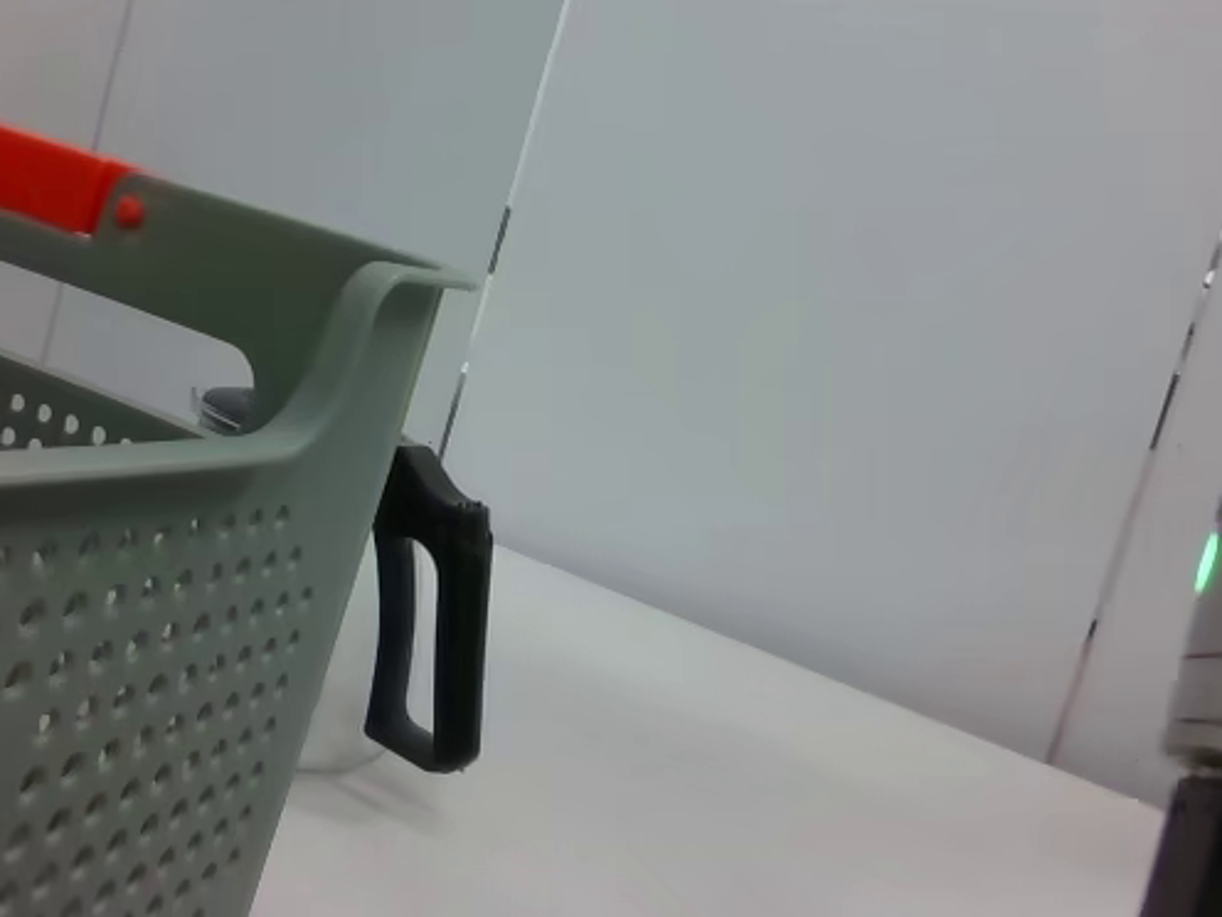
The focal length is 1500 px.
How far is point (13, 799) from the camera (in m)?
0.250
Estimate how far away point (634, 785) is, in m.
0.606
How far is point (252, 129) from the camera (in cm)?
68.6
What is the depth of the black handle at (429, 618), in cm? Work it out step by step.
Real size ≈ 10.5 cm
Edges: (422, 767), (437, 459)
Apparent size = √((437 − 422)² + (767 − 459)²) = 308 px
Distance = focal length × real size ÷ apparent size = 1500 × 10.5 ÷ 308 = 51.1 cm
